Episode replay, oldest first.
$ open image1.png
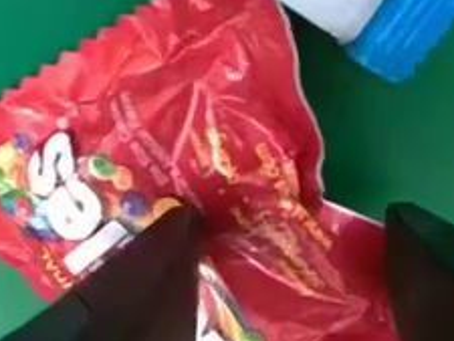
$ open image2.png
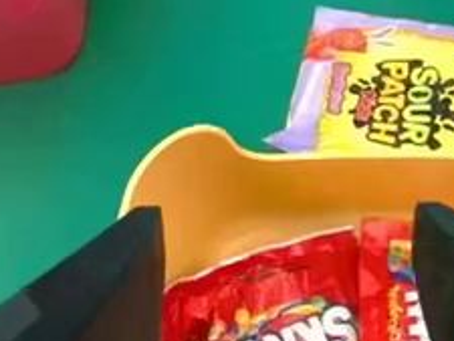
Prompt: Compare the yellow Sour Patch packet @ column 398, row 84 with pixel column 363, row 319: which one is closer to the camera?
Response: pixel column 363, row 319

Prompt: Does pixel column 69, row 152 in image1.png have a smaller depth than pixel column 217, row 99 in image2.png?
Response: yes

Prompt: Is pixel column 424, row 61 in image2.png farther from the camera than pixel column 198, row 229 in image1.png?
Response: yes

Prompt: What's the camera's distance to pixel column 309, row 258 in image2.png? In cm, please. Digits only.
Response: 21.4

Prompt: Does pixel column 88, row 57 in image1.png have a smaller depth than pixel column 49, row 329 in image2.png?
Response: no

